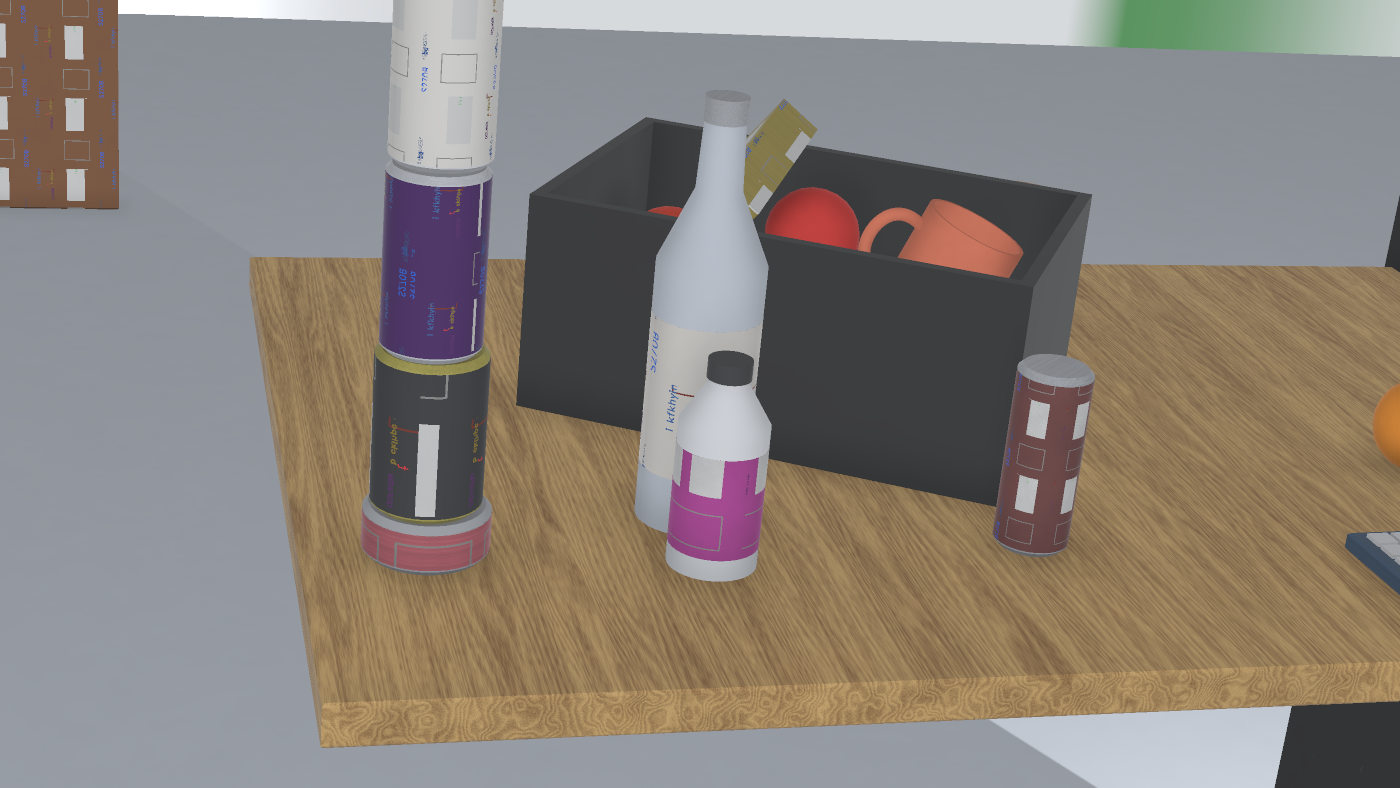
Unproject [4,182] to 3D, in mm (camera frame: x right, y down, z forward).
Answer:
(-1347, -410, 4417)

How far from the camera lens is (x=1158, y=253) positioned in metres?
4.834

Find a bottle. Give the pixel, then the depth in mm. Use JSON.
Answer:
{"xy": [700, 296], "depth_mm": 1500}

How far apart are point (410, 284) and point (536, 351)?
337mm

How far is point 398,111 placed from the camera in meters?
1.379

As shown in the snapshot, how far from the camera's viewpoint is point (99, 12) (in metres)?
4.335

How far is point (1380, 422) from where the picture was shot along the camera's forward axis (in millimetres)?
1776

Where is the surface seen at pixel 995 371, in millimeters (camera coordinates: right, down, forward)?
(210, -16, 1623)

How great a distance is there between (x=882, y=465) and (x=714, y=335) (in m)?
0.226

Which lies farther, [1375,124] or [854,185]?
[1375,124]

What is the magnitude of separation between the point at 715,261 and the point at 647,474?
165 mm

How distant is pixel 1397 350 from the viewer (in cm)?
205.8

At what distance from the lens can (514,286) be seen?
2007mm

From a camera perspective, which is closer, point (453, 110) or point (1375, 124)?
point (453, 110)

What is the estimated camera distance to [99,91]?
4.392m

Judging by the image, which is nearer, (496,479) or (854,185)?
(496,479)

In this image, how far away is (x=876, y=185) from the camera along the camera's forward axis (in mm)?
1869

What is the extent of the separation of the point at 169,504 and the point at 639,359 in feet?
5.705
